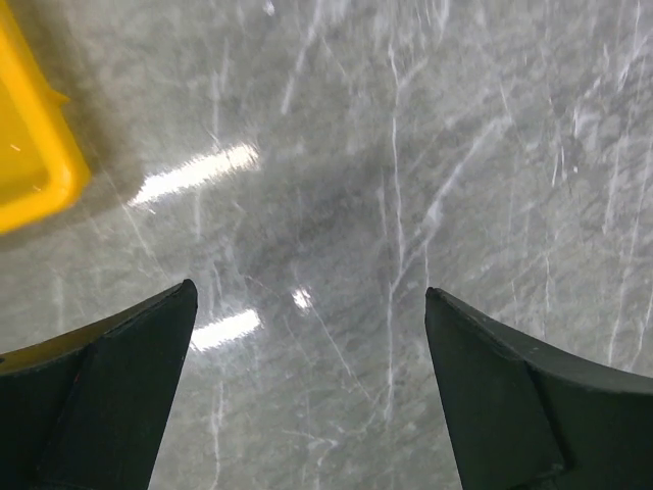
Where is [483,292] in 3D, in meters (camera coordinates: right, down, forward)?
(0.124, 0.035, 0.313)

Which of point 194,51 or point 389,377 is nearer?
point 194,51

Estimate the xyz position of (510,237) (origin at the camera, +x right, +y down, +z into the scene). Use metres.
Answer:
(0.145, -0.008, 0.309)

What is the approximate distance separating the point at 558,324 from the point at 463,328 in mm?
273

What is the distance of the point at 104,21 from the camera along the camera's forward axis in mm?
245

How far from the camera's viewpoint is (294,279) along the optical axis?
28.8 cm

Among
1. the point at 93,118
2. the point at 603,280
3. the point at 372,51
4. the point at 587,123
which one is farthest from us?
the point at 603,280

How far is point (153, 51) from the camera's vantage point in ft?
0.824

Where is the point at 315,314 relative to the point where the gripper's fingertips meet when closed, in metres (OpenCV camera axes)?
(-0.001, 0.032, 0.145)

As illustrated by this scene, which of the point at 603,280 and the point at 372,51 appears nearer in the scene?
the point at 372,51

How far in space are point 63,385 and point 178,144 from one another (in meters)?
0.214

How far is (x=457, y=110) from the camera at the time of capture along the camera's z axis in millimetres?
288

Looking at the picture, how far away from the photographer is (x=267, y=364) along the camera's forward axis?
0.968 ft

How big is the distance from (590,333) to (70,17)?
0.446m

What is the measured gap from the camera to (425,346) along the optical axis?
313mm

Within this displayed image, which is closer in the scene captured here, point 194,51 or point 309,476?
point 194,51

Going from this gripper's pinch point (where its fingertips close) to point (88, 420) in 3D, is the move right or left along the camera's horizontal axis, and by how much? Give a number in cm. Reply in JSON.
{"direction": "left", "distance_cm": 4.4}

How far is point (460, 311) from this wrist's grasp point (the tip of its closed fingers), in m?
0.057

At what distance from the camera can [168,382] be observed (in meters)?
0.125

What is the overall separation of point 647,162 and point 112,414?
1.306 ft

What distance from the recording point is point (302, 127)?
0.894 ft

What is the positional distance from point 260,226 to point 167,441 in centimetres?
17.4

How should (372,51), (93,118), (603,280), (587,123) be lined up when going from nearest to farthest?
(93,118), (372,51), (587,123), (603,280)

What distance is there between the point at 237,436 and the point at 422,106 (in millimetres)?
279

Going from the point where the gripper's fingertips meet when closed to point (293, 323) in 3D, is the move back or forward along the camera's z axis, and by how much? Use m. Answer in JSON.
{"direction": "forward", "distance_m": 0.144}

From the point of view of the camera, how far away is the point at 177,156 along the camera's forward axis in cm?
26.3

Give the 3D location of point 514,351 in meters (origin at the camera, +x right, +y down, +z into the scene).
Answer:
(0.042, 0.023, 0.087)
